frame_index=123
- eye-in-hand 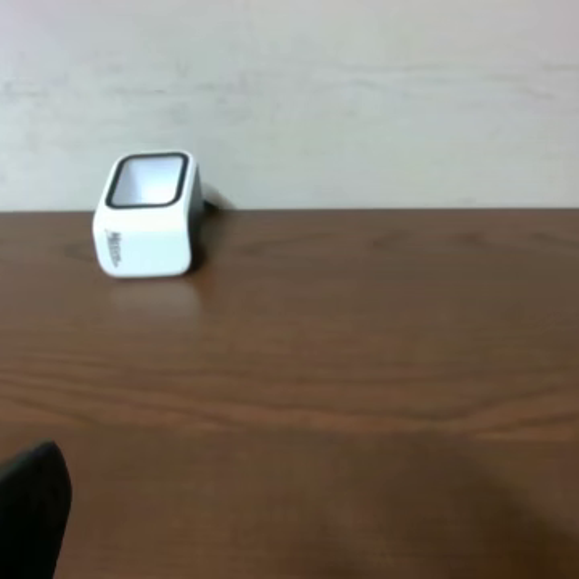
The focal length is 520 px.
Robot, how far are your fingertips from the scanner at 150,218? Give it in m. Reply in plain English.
The distance from the fingertips to the scanner at 150,218 is 0.412 m.
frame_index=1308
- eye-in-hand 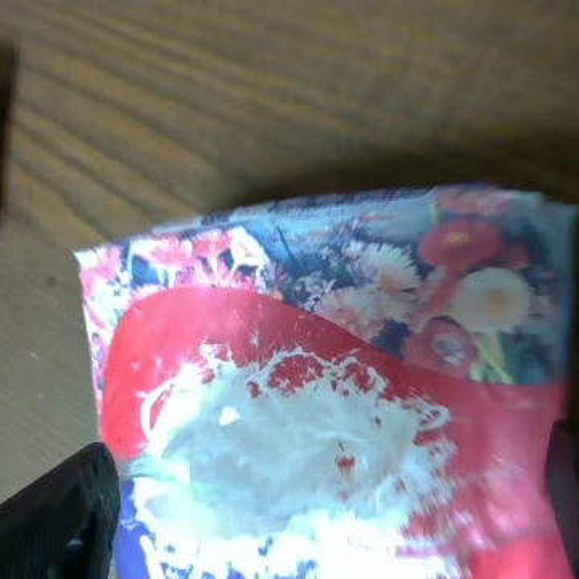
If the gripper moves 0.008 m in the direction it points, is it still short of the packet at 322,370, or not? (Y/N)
Y
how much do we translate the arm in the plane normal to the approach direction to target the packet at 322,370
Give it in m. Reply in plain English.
To line the gripper up with the packet at 322,370, it should move 0.001 m right and 0.010 m up.
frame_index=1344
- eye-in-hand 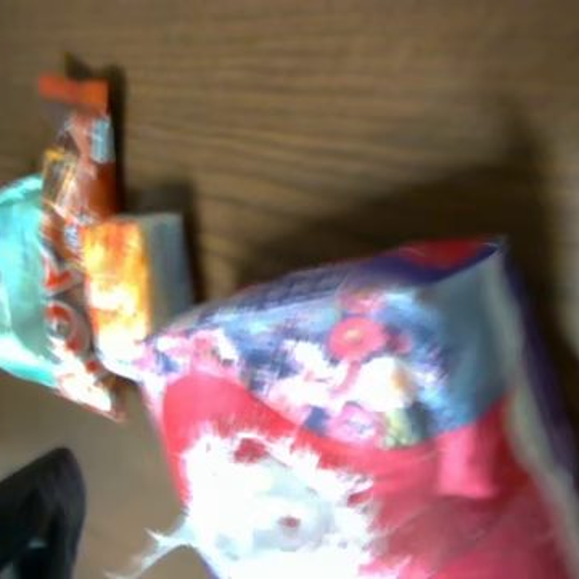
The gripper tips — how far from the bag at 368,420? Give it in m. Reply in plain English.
Right now, the bag at 368,420 is 0.031 m from the gripper tips.
